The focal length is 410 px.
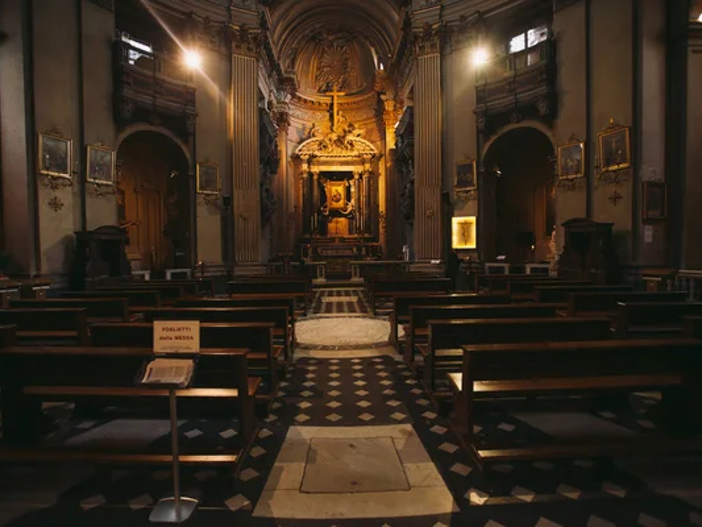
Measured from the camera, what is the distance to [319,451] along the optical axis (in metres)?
3.53

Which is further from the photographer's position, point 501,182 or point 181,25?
point 501,182

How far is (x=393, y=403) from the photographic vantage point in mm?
4658

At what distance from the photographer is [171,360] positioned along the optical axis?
2633 millimetres

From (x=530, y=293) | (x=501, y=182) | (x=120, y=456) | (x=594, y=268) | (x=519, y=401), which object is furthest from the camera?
(x=501, y=182)

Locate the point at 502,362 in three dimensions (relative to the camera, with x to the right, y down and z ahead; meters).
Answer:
(1.18, 0.78, 3.21)

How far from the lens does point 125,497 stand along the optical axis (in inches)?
112

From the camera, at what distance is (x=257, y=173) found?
1541 cm

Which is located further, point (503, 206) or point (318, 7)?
point (318, 7)

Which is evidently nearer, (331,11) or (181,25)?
(181,25)

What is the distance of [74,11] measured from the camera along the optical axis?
1077 cm

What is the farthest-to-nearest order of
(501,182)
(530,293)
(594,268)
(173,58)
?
(501,182), (173,58), (594,268), (530,293)

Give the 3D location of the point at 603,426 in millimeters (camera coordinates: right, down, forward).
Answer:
(2391, 1540, 3905)

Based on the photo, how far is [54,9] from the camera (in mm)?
10227

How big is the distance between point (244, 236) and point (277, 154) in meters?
5.77

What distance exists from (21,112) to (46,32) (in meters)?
2.24

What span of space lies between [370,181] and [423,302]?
17.7 metres

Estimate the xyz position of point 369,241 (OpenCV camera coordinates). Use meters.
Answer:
(1.01, -1.20, 22.61)

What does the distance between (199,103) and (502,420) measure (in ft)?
47.0

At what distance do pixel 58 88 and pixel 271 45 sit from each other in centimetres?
981

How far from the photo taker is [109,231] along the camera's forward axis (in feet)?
35.2

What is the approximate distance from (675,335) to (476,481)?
392cm

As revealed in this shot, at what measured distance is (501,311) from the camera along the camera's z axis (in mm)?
5131
